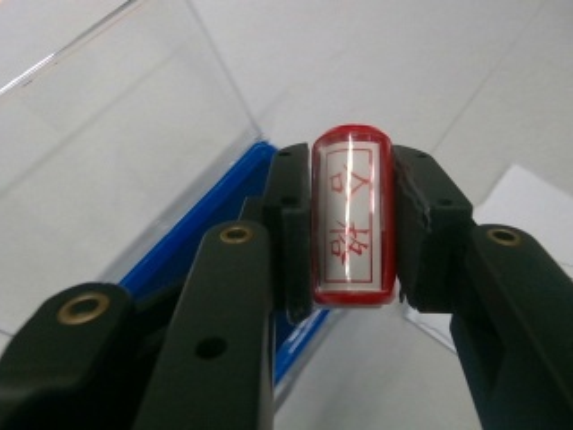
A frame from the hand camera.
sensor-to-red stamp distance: 3.9 inches
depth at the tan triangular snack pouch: no tan triangular snack pouch visible
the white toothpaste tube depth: no white toothpaste tube in view
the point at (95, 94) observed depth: 9.7 inches
